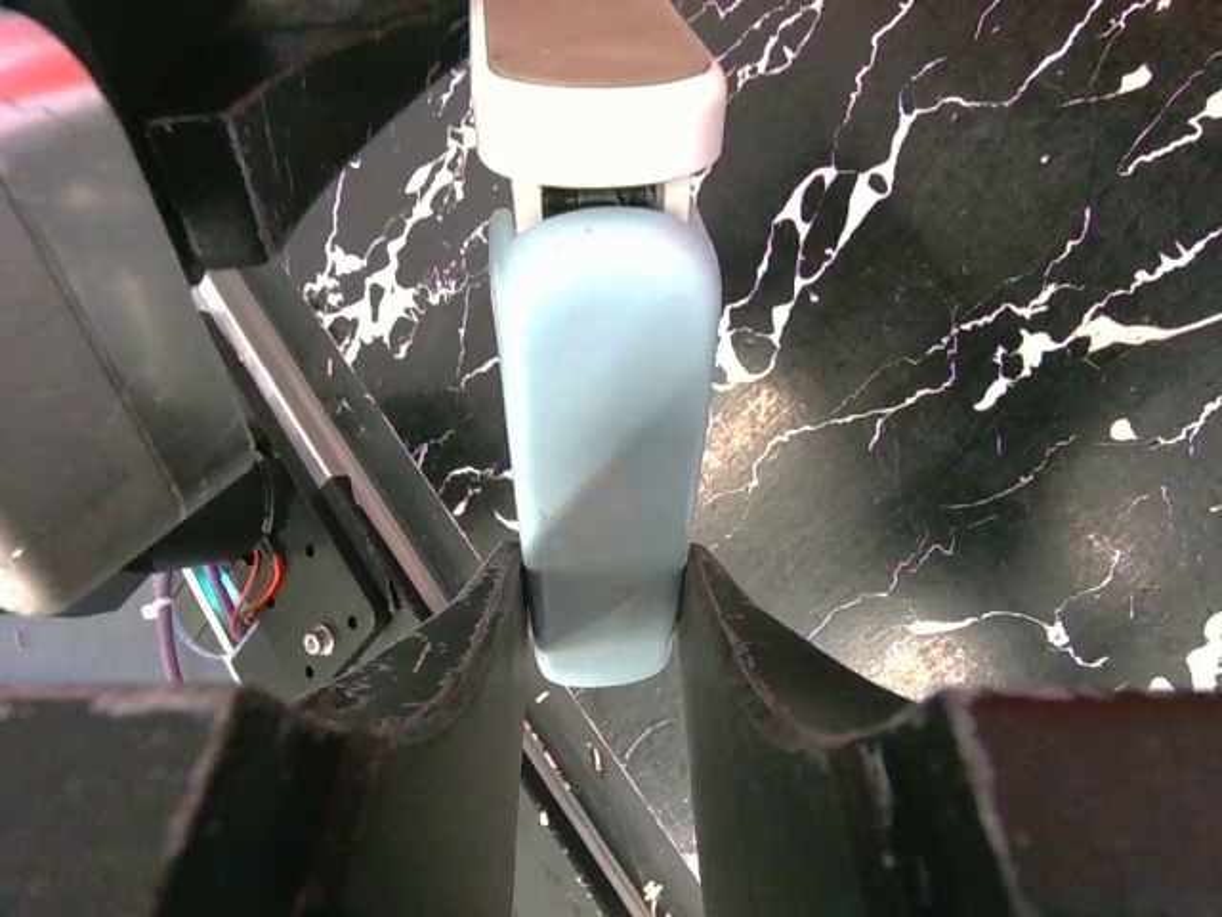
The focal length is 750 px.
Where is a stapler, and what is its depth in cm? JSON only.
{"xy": [596, 96], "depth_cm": 8.1}
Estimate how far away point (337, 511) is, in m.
0.344
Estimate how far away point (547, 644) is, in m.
0.093
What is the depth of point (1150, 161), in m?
0.191
